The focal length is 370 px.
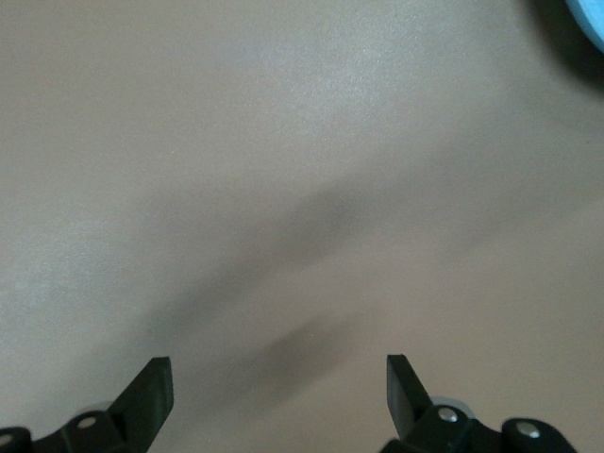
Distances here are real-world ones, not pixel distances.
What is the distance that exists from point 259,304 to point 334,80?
5.83 inches

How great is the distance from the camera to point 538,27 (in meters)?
0.217

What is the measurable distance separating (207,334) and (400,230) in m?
0.145

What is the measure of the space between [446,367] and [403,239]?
0.101 m

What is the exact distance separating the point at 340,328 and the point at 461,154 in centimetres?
13.8

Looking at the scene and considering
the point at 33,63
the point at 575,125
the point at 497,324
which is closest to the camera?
the point at 33,63

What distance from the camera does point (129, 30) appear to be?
0.205 m

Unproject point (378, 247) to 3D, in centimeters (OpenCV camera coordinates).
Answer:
(4.9, 1.3, 23.8)

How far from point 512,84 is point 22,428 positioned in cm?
28.0

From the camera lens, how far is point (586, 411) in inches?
10.78

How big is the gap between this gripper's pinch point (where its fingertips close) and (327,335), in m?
0.089

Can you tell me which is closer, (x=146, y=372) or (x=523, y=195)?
(x=146, y=372)

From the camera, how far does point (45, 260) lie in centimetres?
22.7

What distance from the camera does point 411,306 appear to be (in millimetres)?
248

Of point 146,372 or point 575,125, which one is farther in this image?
point 575,125

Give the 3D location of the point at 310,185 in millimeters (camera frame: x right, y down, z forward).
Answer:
(4, -27, 228)

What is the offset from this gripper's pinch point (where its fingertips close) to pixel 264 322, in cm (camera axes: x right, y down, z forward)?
(-1.5, 0.3, 8.0)

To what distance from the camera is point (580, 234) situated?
24.5 centimetres

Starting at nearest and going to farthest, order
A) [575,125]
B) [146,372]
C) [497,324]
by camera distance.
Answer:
1. [146,372]
2. [575,125]
3. [497,324]

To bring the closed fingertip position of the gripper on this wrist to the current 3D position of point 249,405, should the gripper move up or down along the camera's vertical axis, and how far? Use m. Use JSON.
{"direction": "down", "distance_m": 0.065}

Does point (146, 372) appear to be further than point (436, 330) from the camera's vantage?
No

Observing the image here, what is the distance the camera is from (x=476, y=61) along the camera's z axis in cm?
21.9

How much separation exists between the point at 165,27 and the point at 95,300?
17.2cm

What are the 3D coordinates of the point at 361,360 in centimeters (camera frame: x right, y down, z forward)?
(4.0, 9.2, 25.3)

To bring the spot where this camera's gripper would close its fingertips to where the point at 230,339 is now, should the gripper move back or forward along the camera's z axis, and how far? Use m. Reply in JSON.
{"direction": "forward", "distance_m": 0.080}

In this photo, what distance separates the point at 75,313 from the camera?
0.235 metres

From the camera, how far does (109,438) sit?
96 millimetres
